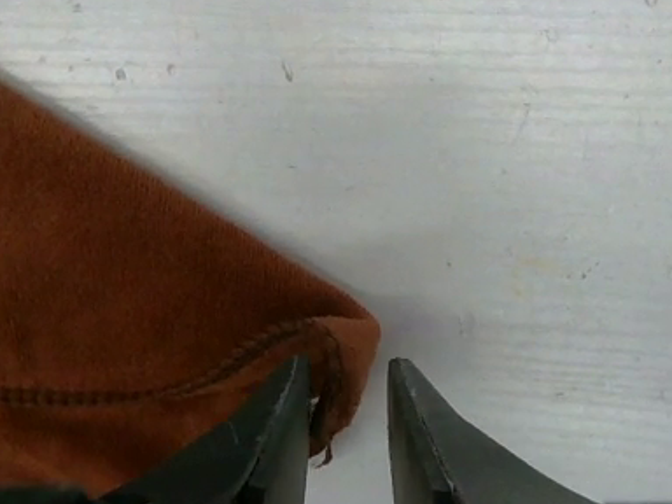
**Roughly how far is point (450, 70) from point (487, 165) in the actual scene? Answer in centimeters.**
2.5 cm

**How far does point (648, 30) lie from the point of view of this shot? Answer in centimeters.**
16.7 cm

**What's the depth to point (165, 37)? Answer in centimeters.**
17.9 cm

